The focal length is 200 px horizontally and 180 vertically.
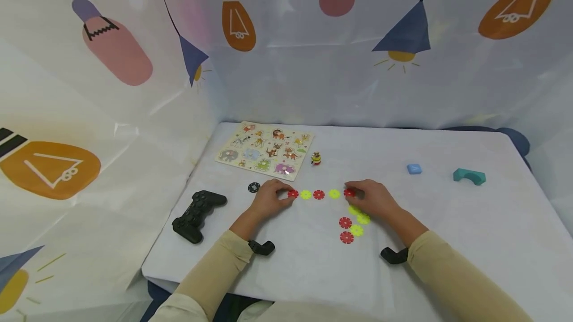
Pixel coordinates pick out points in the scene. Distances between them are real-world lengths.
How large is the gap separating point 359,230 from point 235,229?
0.31m

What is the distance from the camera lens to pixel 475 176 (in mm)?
546

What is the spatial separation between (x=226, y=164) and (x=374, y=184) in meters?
0.46

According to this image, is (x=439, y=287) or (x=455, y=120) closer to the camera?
(x=439, y=287)

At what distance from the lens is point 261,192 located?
55.0 cm

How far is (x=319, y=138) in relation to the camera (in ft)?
2.37

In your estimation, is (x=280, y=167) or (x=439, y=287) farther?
(x=280, y=167)

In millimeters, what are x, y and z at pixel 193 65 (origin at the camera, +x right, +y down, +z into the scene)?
(-254, -292, 559)

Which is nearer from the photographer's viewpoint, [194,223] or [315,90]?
[194,223]

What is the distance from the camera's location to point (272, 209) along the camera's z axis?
52.4cm

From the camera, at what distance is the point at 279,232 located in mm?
537

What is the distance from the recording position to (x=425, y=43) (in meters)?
0.49

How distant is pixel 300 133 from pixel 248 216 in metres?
0.39

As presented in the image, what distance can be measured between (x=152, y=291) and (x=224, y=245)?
0.978 feet

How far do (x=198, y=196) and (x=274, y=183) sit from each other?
0.735 ft

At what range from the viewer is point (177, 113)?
1.707 feet

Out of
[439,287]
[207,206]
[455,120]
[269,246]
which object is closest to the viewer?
[439,287]

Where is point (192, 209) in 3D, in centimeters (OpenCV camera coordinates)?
(-25.6, 14.5, 56.0)

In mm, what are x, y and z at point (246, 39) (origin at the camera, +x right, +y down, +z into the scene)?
(-105, -359, 538)

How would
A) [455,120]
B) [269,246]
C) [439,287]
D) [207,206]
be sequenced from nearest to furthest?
1. [439,287]
2. [269,246]
3. [207,206]
4. [455,120]

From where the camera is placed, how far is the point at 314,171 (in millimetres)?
641

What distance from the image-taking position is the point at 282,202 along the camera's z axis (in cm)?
55.4

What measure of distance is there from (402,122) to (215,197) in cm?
66.0
